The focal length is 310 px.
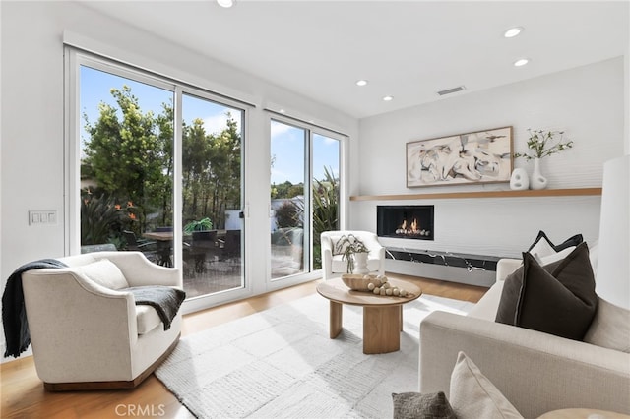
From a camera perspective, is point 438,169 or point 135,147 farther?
point 438,169

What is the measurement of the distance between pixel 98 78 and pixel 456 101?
4277 millimetres

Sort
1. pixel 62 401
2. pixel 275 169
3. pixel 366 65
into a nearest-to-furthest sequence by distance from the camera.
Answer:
pixel 62 401
pixel 366 65
pixel 275 169

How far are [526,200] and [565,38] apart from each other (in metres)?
1.79

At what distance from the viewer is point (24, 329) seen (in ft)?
5.86

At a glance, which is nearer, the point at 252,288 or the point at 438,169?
the point at 252,288

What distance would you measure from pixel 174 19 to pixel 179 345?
2673mm

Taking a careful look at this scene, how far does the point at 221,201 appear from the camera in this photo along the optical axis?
3.47 m

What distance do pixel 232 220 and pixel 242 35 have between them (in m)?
1.90

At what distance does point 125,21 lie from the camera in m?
2.66

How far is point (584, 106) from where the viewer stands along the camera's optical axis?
11.6ft

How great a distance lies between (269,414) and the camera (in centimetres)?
159

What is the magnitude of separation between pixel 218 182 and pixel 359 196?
103 inches

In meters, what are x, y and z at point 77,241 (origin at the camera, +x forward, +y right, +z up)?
(2.42, -1.86, -0.25)

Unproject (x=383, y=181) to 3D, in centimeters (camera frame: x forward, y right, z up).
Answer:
(518, 115, 47)

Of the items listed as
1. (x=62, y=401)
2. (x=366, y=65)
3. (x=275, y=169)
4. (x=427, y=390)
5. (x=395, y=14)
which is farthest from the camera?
(x=275, y=169)

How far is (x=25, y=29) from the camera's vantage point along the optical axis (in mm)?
2188

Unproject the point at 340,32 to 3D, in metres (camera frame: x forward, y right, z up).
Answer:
(2.80, 0.23, 1.60)

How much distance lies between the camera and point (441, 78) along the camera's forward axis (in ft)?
12.4

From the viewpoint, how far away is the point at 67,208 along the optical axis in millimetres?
2379

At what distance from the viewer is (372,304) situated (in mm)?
2096

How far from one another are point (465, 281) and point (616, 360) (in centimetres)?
365

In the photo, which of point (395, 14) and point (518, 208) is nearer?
point (395, 14)
